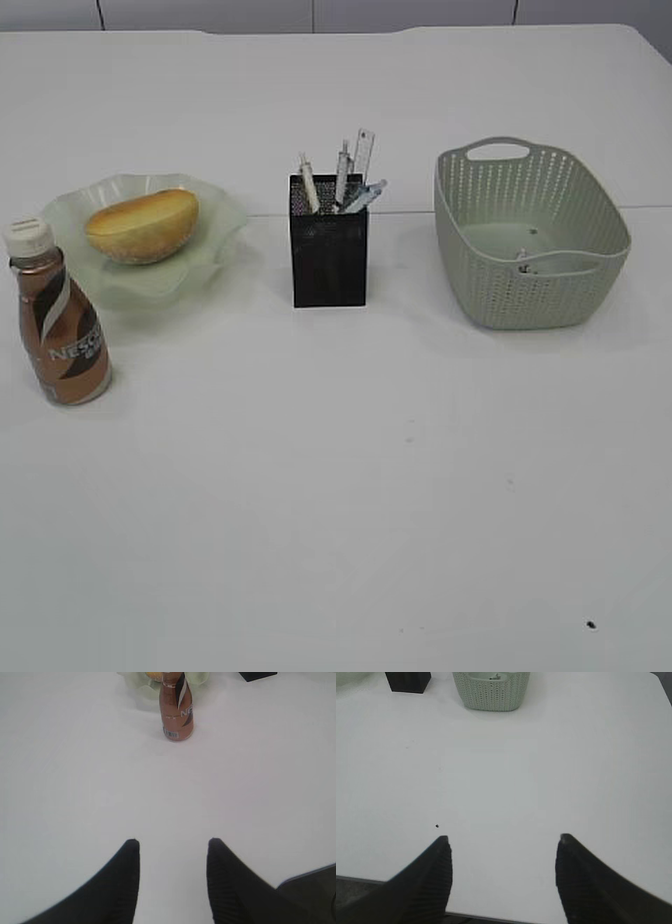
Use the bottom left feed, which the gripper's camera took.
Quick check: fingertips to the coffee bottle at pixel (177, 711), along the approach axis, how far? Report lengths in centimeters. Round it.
35 centimeters
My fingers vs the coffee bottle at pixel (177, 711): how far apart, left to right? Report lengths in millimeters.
right 11 millimeters
